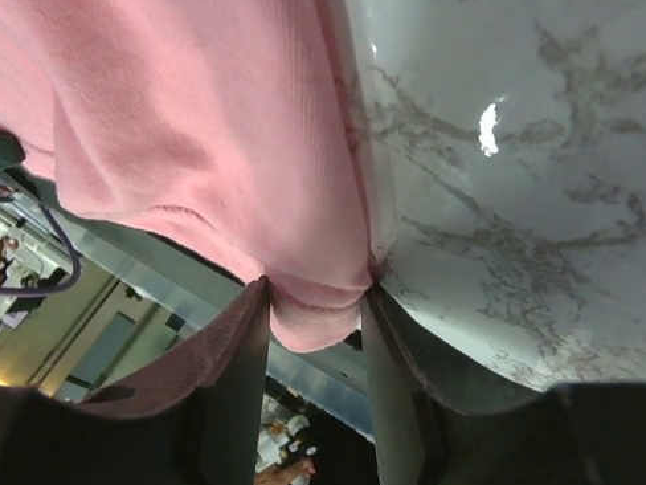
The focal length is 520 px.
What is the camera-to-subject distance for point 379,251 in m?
0.12

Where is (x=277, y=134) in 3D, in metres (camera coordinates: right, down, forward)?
(-0.007, -0.018, 0.084)

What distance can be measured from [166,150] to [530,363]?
10.4cm

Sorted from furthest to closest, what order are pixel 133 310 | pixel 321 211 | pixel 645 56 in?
1. pixel 133 310
2. pixel 321 211
3. pixel 645 56

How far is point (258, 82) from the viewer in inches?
2.98

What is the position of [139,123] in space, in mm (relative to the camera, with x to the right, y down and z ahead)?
(-39, -25, 109)

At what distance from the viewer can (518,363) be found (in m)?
0.14

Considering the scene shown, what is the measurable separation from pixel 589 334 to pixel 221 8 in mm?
87

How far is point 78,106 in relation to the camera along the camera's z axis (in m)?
0.10

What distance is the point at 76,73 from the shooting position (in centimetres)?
9.7

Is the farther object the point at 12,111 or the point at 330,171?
the point at 12,111

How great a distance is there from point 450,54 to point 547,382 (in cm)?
10.8

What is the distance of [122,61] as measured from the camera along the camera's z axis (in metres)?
0.09

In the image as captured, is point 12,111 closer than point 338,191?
No

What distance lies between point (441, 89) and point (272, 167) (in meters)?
0.04

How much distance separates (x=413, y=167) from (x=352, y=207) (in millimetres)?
21

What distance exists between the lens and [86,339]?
16.878 ft

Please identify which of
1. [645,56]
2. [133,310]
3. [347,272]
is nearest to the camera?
[645,56]

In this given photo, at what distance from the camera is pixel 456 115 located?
6.7cm

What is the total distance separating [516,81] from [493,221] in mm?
32

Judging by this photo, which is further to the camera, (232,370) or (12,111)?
(12,111)

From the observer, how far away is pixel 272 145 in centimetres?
8.8

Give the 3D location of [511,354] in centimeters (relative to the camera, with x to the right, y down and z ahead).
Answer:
(4.8, 2.9, 13.4)
